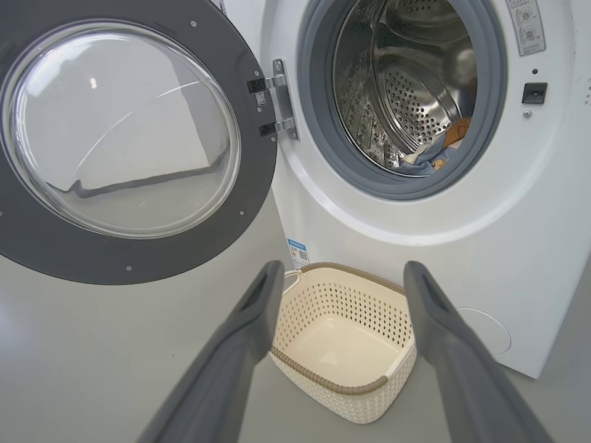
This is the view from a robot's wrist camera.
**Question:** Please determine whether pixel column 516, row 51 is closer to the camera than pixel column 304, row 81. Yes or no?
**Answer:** Yes

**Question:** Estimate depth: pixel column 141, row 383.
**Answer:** 63.9 cm

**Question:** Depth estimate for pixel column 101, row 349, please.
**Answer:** 75.8 cm

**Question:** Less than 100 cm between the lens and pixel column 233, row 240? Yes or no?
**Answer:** Yes

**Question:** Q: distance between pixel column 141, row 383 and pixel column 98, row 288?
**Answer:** 49.1 cm

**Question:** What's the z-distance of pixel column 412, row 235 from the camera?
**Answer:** 48.2 cm

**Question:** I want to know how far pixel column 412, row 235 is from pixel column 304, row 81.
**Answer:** 31.3 cm

